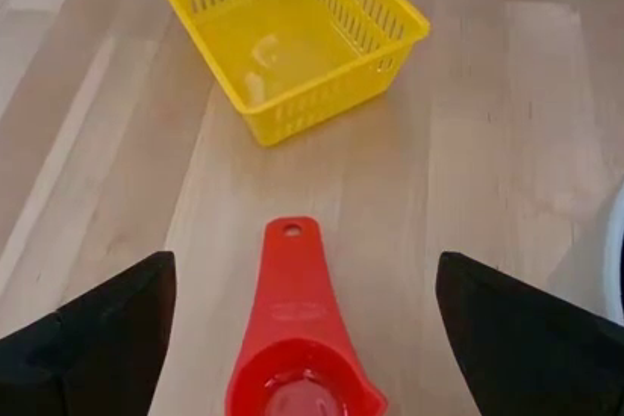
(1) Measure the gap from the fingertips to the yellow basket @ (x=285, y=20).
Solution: From the end effector fingertips to the yellow basket @ (x=285, y=20) it is 276mm.
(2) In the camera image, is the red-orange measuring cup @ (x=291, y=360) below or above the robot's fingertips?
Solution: In the camera image, the red-orange measuring cup @ (x=291, y=360) is below the robot's fingertips.
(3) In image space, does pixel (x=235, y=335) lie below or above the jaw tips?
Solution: Pixel (x=235, y=335) appears below the jaw tips in the camera image.
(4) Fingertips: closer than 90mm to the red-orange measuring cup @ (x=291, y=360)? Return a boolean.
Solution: false
